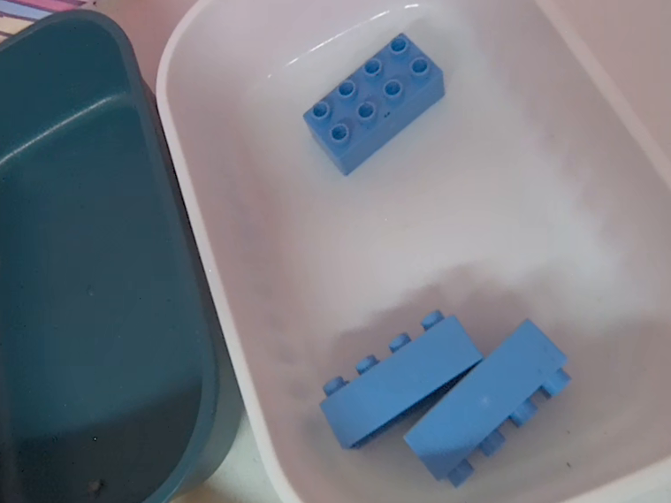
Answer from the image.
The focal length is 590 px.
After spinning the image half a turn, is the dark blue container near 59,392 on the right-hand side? yes
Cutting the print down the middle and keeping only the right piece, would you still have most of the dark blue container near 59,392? no
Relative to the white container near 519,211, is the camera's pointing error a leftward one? yes
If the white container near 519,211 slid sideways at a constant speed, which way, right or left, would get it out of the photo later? left
